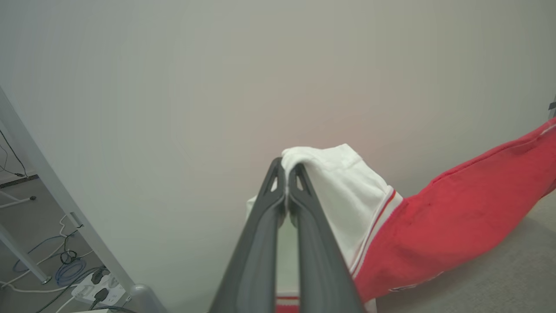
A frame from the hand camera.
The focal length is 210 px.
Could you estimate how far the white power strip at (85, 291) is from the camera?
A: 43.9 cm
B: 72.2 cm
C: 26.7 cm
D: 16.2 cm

B: 72.2 cm

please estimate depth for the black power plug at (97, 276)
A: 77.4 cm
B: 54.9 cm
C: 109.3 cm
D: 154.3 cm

A: 77.4 cm

